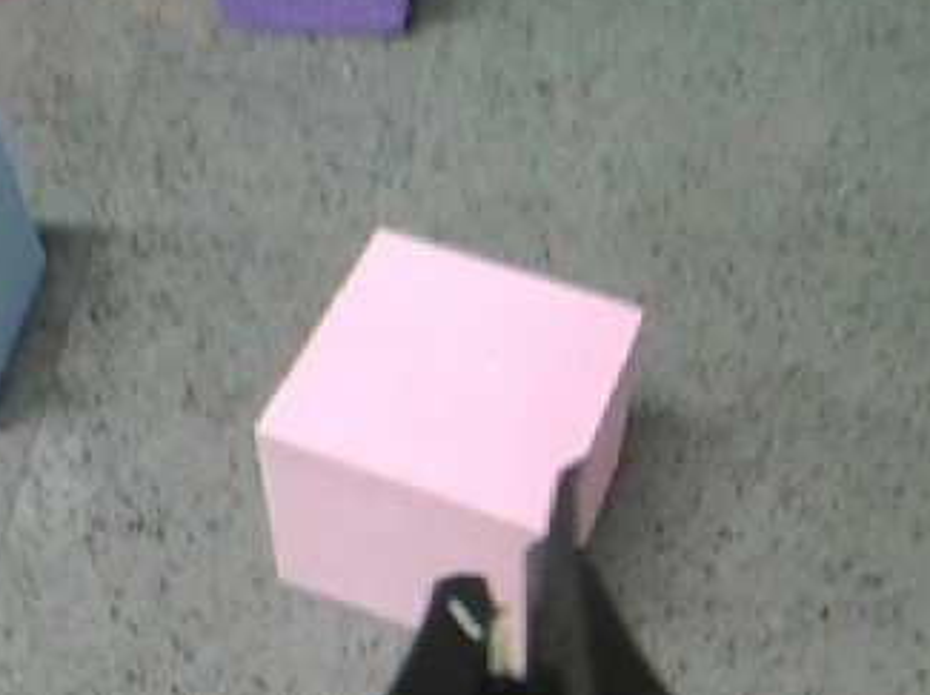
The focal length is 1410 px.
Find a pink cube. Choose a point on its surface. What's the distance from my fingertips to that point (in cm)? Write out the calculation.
Where the fingertips would meet: pixel (530, 679), depth ≈ 11.7 cm
Pink cube: pixel (456, 376), depth ≈ 28.3 cm
Ahead = object depth - fingertip depth = 28.3 - 11.7 = 16.6 cm
Right of the fingertips ≈ -1.1 cm
Down from the fingertips ≈ -1.5 cm
Total distance = √(ahead² + right² + down²) = √(16.6² + (-1.1)² + (-1.5)²) = 16.7 cm
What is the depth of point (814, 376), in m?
0.360
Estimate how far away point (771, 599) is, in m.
0.319
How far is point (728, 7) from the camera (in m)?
0.460
